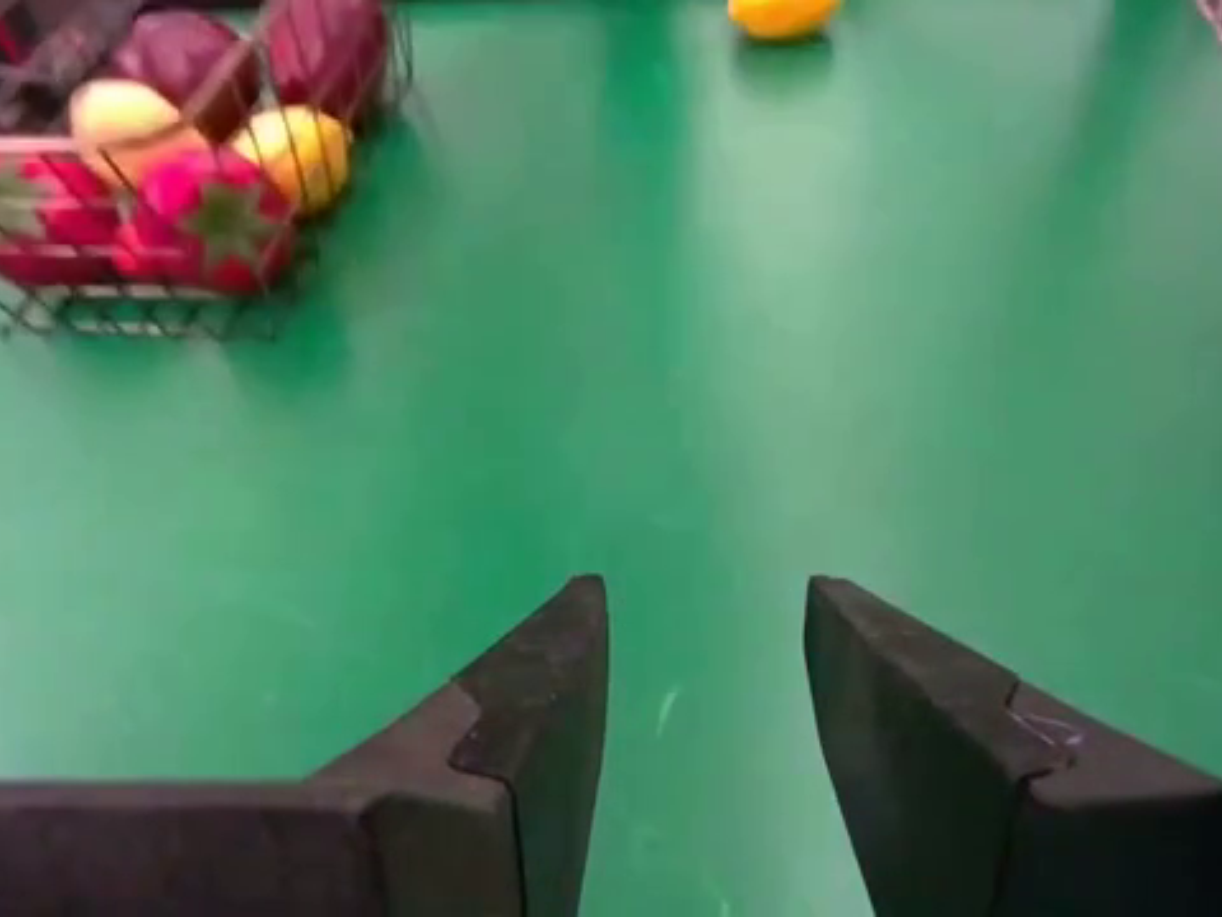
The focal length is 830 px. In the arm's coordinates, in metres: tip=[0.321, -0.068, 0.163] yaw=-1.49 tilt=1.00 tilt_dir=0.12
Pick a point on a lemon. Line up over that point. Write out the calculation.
Lemon: pixel (296, 141)
Going straight down, the gripper lands at: (707, 879)
Offset right in the image ≈ -0.193 m
Offset up in the image ≈ 0.338 m
Image right, in the arm's axes = (cos(yaw), sin(yaw)) = (cos(-1.49), sin(-1.49)) = (0.081, -0.997)
Image up, in the arm's axes = (-sin(yaw), cos(yaw)) = (0.997, 0.081)
Move = offset right · image right + offset up · image up = -0.193 · (0.081, -0.997) + 0.338 · (0.997, 0.081) = (0.321, 0.220) m
Goal = tip + move = (0.321, -0.068) + (0.321, 0.220) = (0.642, 0.152) m
Distance to move = √(0.321² + 0.220²) = 0.389 m
Lined up before moving (within 0.02 m)? 0.389 ≥ 0.02, so no
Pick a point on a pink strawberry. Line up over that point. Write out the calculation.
Pink strawberry: pixel (34, 207)
Going straight down, the gripper lands at: (707, 879)
Offset right in the image ≈ -0.303 m
Offset up in the image ≈ 0.280 m
Image right, in the arm's axes = (cos(yaw), sin(yaw)) = (cos(-1.49), sin(-1.49)) = (0.081, -0.997)
Image up, in the arm's axes = (-sin(yaw), cos(yaw)) = (0.997, 0.081)
Move = offset right · image right + offset up · image up = -0.303 · (0.081, -0.997) + 0.280 · (0.997, 0.081) = (0.255, 0.325) m
Goal = tip + move = (0.321, -0.068) + (0.255, 0.325) = (0.576, 0.257) m
Distance to move = √(0.255² + 0.325²) = 0.413 m
Lined up before moving (within 0.02 m)? 0.413 ≥ 0.02, so no
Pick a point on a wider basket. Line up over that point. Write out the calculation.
Wider basket: pixel (70, 245)
Going straight down, the gripper lands at: (707, 879)
Offset right in the image ≈ -0.296 m
Offset up in the image ≈ 0.276 m
Image right, in the arm's axes = (cos(yaw), sin(yaw)) = (cos(-1.49), sin(-1.49)) = (0.081, -0.997)
Image up, in the arm's axes = (-sin(yaw), cos(yaw)) = (0.997, 0.081)
Move = offset right · image right + offset up · image up = -0.296 · (0.081, -0.997) + 0.276 · (0.997, 0.081) = (0.251, 0.317) m
Goal = tip + move = (0.321, -0.068) + (0.251, 0.317) = (0.572, 0.249) m
Distance to move = √(0.251² + 0.317²) = 0.404 m
Lined up before moving (within 0.02 m)? 0.404 ≥ 0.02, so no
